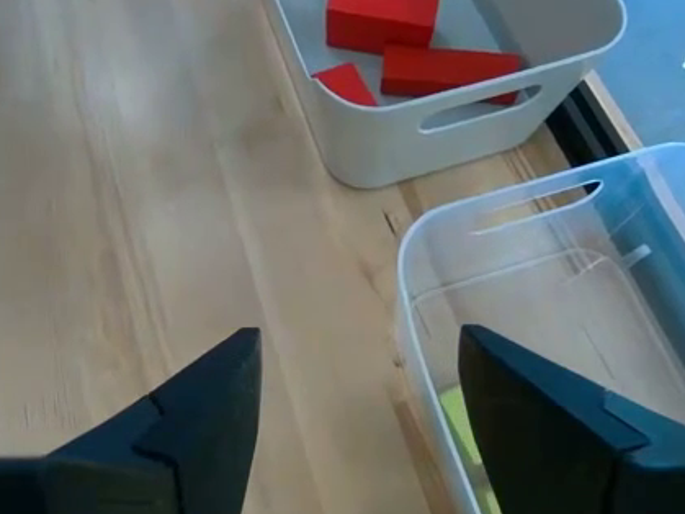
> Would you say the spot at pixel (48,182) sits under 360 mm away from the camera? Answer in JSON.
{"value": true}
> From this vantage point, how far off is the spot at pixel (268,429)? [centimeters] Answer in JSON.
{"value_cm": 24.1}
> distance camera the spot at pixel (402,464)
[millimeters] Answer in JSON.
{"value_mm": 240}
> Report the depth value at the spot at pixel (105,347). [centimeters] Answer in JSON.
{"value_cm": 25.0}
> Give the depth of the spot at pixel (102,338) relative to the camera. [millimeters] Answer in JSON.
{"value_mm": 252}
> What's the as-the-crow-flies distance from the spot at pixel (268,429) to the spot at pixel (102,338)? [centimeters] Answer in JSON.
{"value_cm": 9.3}
